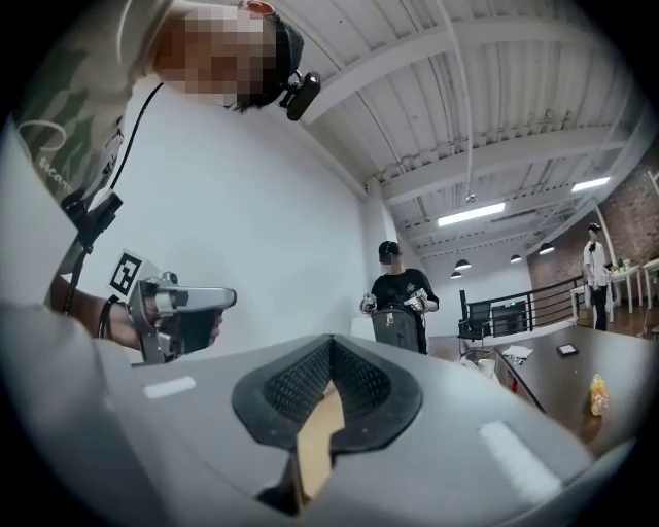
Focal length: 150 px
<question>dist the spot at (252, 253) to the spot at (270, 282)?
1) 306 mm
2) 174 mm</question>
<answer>2</answer>
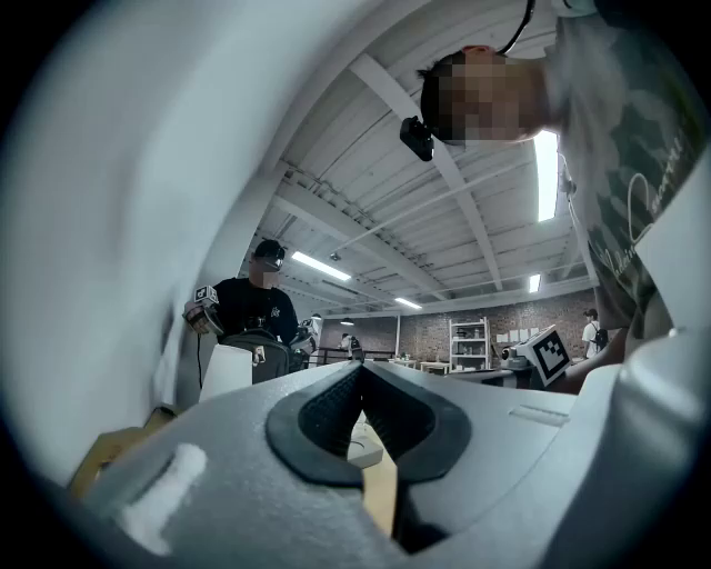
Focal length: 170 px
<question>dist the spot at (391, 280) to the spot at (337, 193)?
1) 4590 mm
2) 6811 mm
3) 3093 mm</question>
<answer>3</answer>
